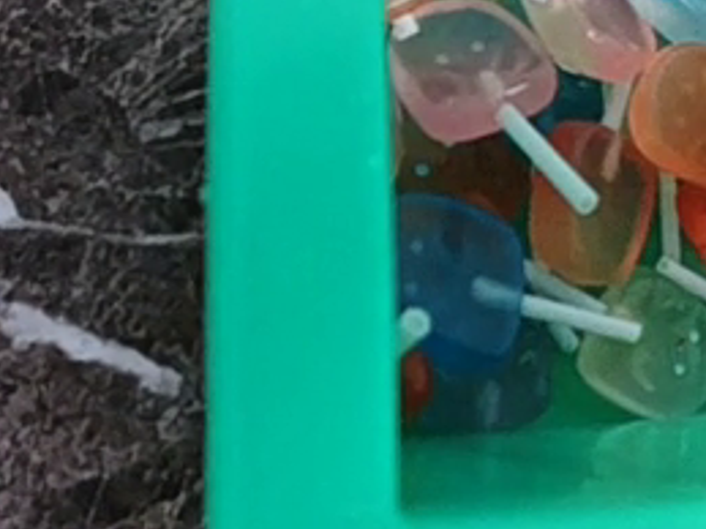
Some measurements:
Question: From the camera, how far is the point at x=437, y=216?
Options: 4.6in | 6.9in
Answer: 4.6in

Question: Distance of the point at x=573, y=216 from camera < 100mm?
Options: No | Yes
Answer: No

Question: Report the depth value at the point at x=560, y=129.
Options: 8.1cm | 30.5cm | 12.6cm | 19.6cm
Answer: 12.6cm

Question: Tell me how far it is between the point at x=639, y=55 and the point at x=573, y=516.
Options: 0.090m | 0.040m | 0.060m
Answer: 0.090m

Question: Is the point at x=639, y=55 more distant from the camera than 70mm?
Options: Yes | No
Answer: Yes

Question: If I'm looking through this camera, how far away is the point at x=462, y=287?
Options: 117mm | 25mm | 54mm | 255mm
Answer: 117mm

